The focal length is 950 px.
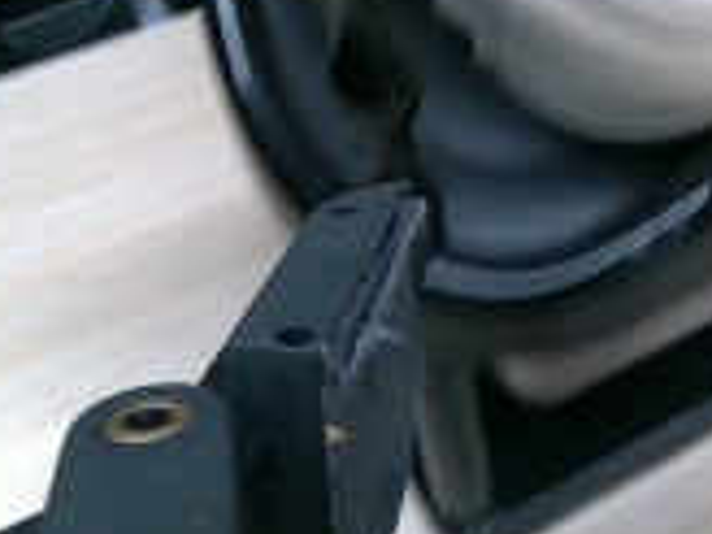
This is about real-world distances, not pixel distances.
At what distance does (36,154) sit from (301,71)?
0.269 meters

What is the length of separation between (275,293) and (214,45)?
0.142 metres

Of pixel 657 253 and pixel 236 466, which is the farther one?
pixel 657 253

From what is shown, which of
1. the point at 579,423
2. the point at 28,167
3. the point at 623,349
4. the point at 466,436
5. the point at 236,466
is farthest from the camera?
the point at 28,167

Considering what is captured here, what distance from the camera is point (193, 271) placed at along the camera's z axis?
367mm

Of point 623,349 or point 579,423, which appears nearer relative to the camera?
point 579,423

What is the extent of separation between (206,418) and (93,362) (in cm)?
28.3

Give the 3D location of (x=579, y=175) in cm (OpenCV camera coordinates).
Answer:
(4.9, -2.0, 20.0)

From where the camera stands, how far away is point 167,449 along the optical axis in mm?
70

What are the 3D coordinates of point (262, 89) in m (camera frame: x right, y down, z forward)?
(-0.019, -0.038, 0.205)

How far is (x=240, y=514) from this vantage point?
0.064m

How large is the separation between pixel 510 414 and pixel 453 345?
0.090 metres

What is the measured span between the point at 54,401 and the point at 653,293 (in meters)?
0.219

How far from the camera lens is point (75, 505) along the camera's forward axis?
66 millimetres

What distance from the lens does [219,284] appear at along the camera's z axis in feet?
1.179

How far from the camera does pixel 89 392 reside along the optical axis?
33.5 cm

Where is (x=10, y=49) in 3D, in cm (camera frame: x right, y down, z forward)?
(-60.5, -39.4, 182.7)

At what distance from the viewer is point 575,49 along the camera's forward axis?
18.3 centimetres

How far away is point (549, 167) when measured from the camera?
20.3cm

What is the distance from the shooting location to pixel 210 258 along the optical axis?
1.216ft

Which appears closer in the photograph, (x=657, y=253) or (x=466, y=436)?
(x=657, y=253)

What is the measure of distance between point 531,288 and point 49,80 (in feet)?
1.199

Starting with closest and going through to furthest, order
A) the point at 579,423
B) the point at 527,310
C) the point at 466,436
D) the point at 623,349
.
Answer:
the point at 527,310 → the point at 466,436 → the point at 579,423 → the point at 623,349
